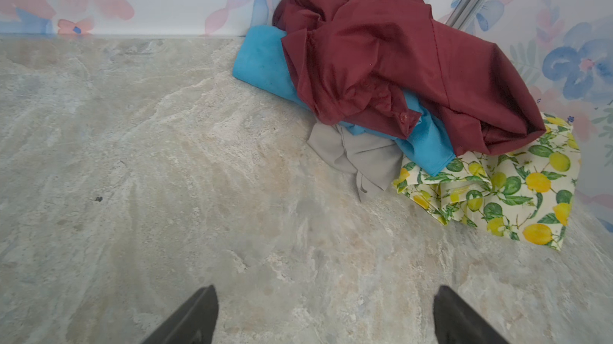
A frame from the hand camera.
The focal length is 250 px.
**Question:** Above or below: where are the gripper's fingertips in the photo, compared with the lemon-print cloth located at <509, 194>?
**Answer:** Below

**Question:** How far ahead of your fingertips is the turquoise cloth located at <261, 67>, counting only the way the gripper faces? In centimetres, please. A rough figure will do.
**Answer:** 34 cm

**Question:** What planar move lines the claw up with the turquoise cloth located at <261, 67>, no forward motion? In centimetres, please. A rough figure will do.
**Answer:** Left by 9 cm, up by 3 cm

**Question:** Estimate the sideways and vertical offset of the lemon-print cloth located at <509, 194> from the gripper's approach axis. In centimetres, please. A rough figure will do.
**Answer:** Right by 21 cm, down by 8 cm

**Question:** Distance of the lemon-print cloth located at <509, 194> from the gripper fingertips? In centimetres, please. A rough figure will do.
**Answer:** 29 cm

